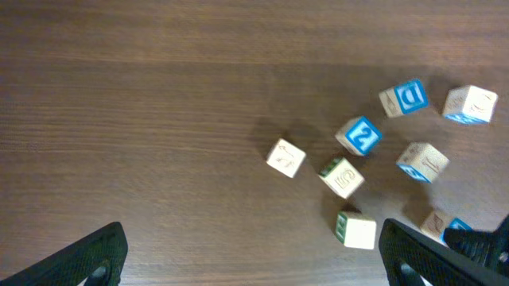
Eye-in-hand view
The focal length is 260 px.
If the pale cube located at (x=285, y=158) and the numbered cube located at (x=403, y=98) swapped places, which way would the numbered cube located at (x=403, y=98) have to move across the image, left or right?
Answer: Left.
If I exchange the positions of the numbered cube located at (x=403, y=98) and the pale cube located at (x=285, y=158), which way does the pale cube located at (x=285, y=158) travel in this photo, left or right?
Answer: Right.
